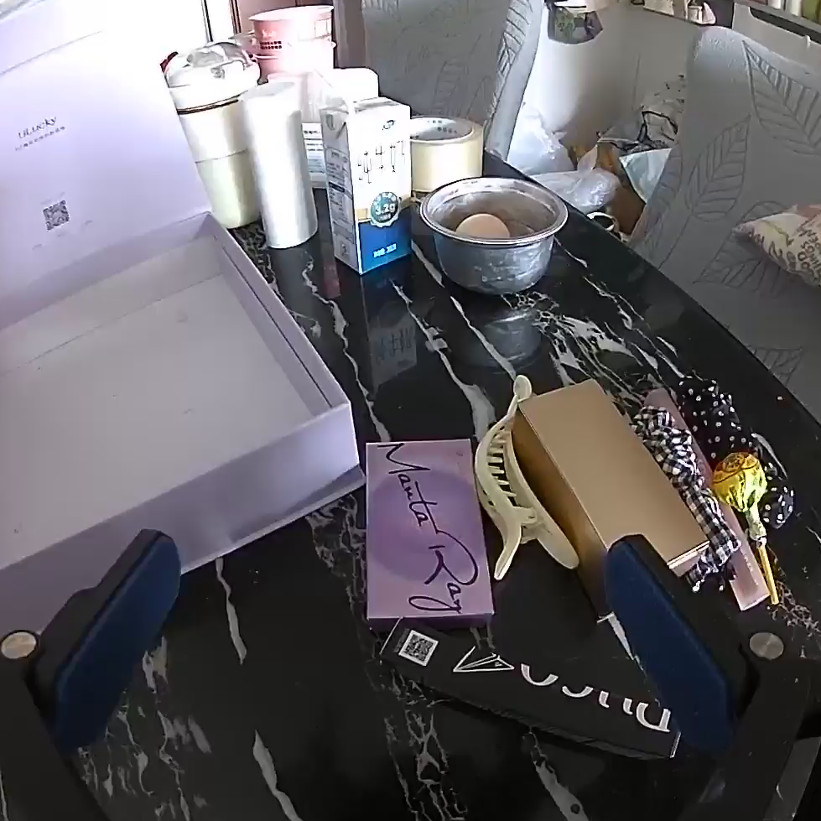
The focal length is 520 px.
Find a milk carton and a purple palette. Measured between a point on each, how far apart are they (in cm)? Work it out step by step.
Milk carton: pixel (367, 186), depth ≈ 32.7 cm
Purple palette: pixel (427, 530), depth ≈ 21.3 cm
Difference in the image plane ≈ 19.7 cm
Depth difference = 32.7 - 21.3 = 11.4 cm
Total distance = √(difference in the image plane² + depth difference²) = √(19.7² + 11.4²) = 22.8 cm
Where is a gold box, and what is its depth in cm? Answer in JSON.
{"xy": [598, 480], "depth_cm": 19.9}
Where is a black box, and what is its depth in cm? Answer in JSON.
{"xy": [541, 681], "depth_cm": 15.6}
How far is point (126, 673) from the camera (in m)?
0.075
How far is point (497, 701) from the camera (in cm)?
15.4
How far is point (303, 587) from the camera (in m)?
0.214
